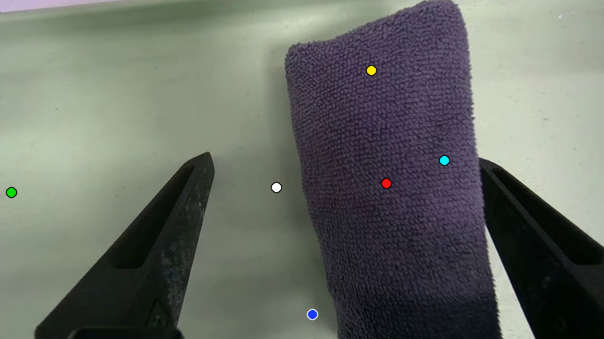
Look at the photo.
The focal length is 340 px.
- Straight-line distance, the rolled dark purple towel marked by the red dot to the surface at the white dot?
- 5.7 centimeters
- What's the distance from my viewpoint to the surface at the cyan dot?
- 8.9 centimeters
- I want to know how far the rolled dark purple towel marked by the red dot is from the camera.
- 9.0 centimeters
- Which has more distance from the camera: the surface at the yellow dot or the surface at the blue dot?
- the surface at the blue dot
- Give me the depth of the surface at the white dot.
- 13.7 centimeters
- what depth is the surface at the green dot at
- 13.7 centimeters
